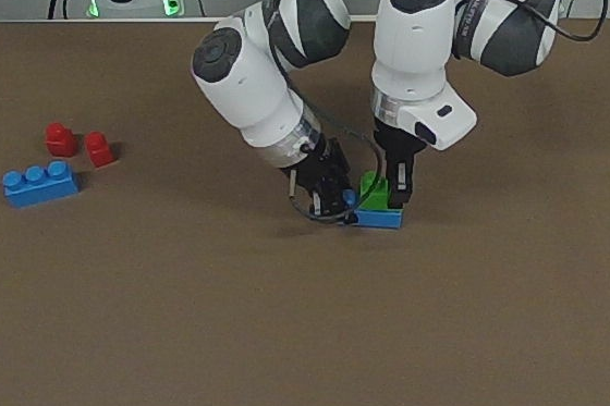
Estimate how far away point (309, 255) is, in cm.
96.8
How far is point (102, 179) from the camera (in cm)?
103.3
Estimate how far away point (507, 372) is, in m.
0.873
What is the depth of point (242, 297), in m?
0.924
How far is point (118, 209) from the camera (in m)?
1.001
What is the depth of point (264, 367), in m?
0.869
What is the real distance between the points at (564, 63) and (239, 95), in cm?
67.8
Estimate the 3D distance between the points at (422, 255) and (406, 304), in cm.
7.9
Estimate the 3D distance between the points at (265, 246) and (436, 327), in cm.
26.6
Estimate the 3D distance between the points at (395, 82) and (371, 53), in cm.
44.8
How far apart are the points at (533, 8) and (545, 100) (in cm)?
44.4
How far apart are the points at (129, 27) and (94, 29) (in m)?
0.062
